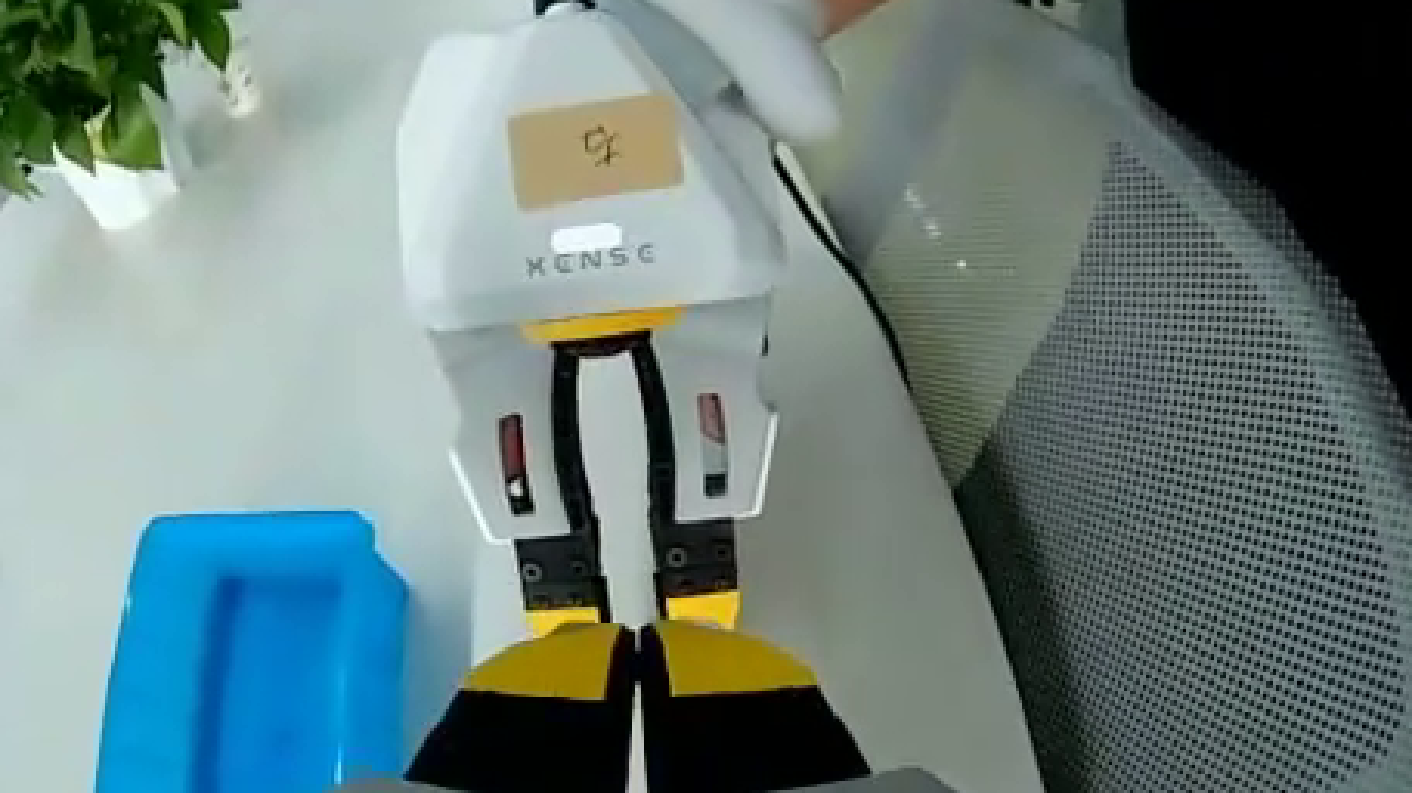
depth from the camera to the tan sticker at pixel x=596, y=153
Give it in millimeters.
92 mm.

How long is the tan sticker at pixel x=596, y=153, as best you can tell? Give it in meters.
0.024 m.

